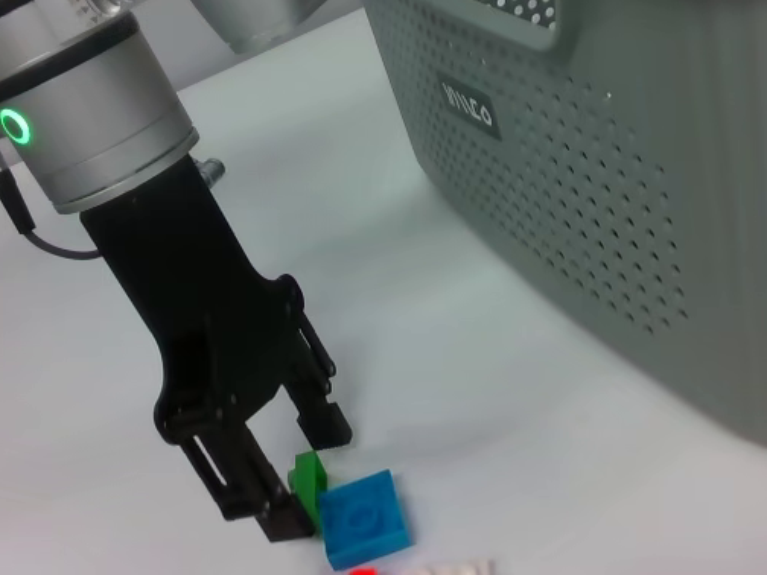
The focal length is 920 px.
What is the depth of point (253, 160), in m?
0.668
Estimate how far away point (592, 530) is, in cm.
33.7
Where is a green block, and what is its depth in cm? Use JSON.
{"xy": [308, 476], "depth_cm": 38.0}
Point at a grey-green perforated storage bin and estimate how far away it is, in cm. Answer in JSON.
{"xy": [615, 104], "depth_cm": 29.1}
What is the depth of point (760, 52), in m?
0.235
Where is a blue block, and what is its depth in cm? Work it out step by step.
Pixel: (362, 520)
Endpoints: (323, 533), (400, 509)
Span in the image = sqrt((400 - 323)^2 + (533 - 509)^2) = 81 px
Actual span: about 3.1 cm
Distance from the camera = focal length * actual span / span in the image = 920 * 3.1 / 81 = 35.2 cm
